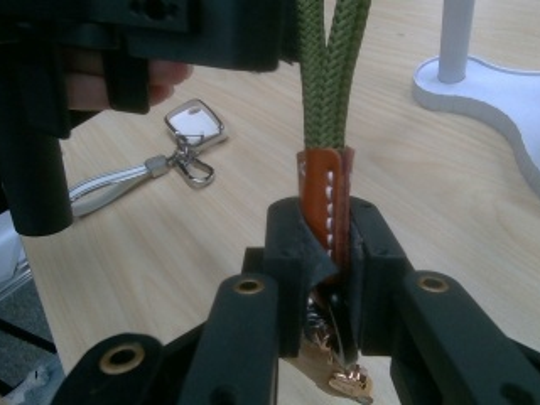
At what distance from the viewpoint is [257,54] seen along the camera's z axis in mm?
92

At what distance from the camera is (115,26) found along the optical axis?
3.83 inches

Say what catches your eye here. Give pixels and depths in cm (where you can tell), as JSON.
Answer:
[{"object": "cord", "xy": [331, 68]}, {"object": "metal key clip", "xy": [181, 147], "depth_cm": 31.9}]

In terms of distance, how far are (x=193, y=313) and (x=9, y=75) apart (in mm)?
153

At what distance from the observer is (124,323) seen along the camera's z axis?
0.234 meters

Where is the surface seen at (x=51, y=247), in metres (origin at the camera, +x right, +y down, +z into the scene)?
(-0.172, 0.035, 0.294)

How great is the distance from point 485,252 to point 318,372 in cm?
15.5

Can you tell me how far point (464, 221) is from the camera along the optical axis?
0.711ft

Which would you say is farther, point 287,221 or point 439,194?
point 439,194

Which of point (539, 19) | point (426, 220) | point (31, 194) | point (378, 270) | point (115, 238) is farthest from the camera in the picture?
point (539, 19)

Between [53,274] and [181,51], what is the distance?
246 millimetres

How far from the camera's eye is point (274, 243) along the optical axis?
3.03 inches

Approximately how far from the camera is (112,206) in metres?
0.308

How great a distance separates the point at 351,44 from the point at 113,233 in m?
0.258

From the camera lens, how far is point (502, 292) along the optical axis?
0.186 m

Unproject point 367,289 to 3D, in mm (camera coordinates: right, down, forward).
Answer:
(20, 18, 75)

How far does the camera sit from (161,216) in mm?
286

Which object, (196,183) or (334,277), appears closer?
(334,277)
